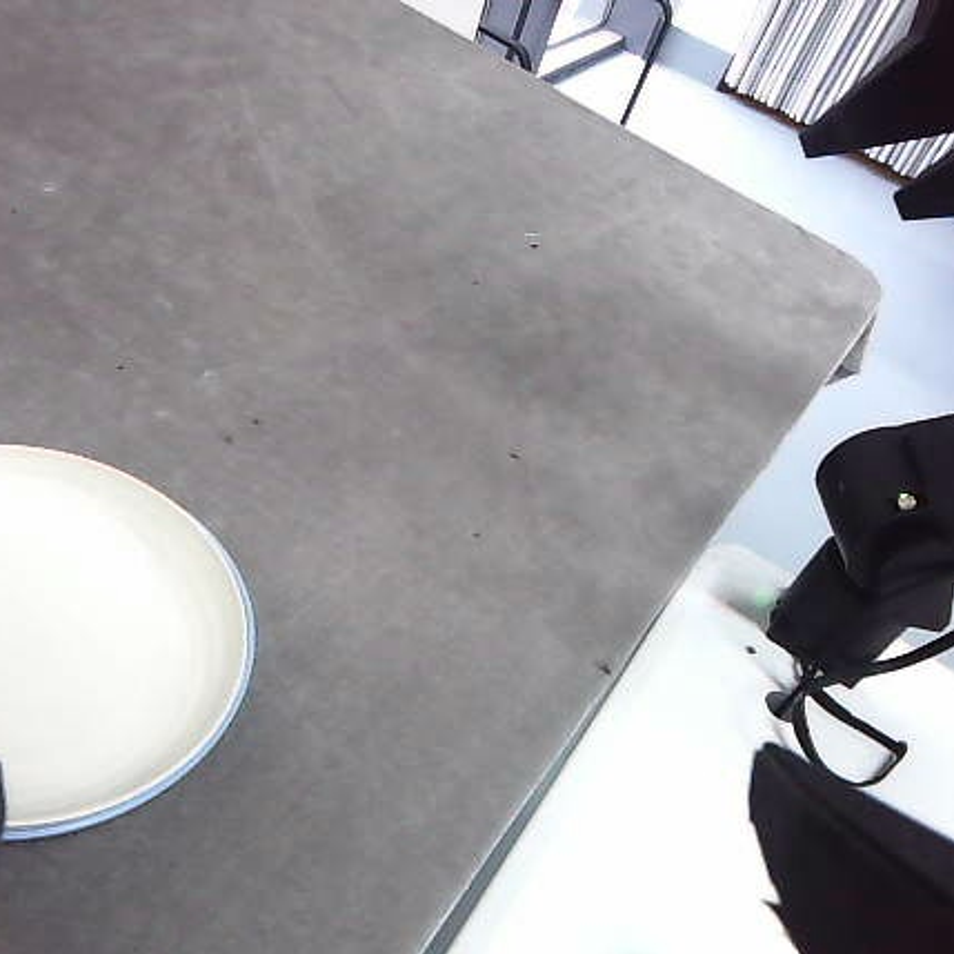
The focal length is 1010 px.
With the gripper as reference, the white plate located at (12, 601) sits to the left.
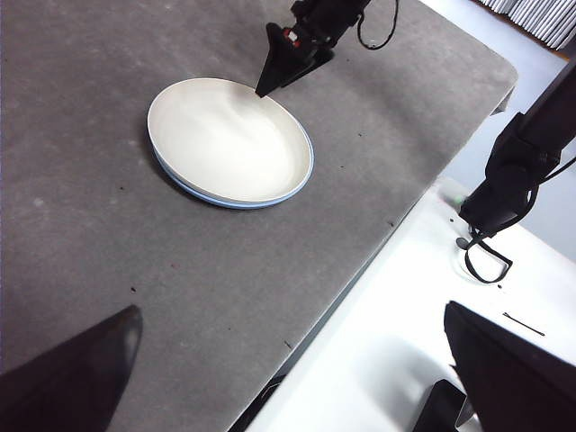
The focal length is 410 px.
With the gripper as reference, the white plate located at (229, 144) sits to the left.
